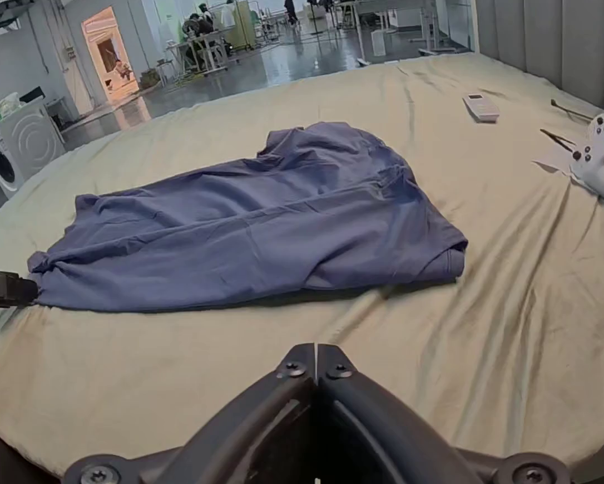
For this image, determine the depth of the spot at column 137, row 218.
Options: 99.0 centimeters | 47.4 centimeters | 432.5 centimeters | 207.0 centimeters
47.4 centimeters
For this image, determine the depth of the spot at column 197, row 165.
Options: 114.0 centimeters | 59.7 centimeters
59.7 centimeters
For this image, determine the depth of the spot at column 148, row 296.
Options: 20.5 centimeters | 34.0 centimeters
34.0 centimeters
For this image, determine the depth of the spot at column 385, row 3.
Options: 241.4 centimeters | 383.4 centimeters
241.4 centimeters
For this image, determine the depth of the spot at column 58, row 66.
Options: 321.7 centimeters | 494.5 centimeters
494.5 centimeters
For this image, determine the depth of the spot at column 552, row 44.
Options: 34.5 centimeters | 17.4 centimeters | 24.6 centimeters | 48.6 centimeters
48.6 centimeters
